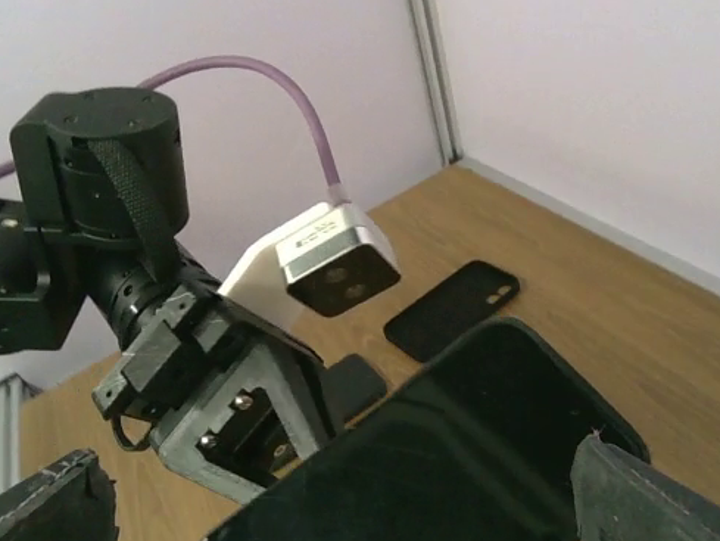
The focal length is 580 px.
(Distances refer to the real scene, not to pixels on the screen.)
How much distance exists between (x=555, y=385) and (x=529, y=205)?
0.59m

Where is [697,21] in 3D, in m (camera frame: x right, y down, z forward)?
(0.269, -0.198, 0.468)

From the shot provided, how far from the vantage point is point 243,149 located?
789 millimetres

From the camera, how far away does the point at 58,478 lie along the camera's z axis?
79 mm

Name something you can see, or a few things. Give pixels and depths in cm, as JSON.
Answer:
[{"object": "loose black case", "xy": [452, 307], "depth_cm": 64.4}]

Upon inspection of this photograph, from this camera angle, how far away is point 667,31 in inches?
19.46

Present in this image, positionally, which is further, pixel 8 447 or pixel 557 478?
pixel 8 447

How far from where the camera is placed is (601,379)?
524mm

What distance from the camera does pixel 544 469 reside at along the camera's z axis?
0.19m

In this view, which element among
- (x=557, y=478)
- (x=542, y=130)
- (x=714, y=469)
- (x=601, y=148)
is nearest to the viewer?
(x=557, y=478)

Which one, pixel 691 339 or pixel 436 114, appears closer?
pixel 691 339

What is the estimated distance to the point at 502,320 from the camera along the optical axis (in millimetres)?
213

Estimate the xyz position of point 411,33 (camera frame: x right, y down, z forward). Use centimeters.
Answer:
(7.3, -33.8, 82.9)

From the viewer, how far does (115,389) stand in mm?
222

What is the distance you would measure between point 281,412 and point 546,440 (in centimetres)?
9.7

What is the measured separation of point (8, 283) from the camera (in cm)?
27.0

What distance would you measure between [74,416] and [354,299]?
0.58m

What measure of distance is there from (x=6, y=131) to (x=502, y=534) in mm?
687
